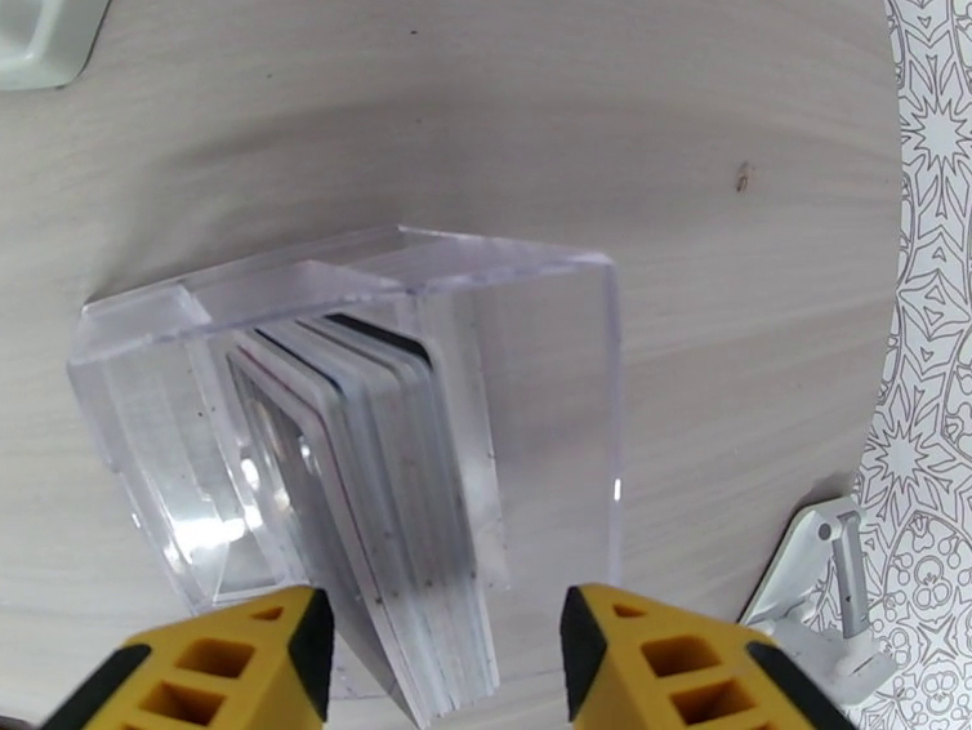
Suppose a straight sweep across the picture passes the white bracket at pixel (802, 568) and then the credit cards at pixel (383, 463). Does it end on the left or right side?
Left
If this image were projected onto a thin translucent screen, which side of the credit cards at pixel (383, 463) would the white bracket at pixel (802, 568) seem to be on, left or right, to someone standing beside the projector?
Right
If the two objects were slid sideways until they lined up along the camera's line of sight, which would block the other from view, the white bracket at pixel (802, 568) or the credit cards at pixel (383, 463)?
The credit cards
